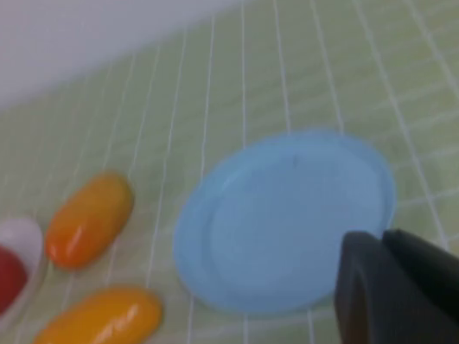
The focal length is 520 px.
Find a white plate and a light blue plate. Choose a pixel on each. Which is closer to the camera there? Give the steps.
White plate: pixel (20, 234), depth ≈ 71.2 cm
Light blue plate: pixel (262, 227), depth ≈ 47.9 cm
Compare the depths: 47.9 < 71.2
Answer: light blue plate
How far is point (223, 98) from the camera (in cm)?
69.8
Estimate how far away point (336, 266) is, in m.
0.406
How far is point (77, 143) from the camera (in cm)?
84.9
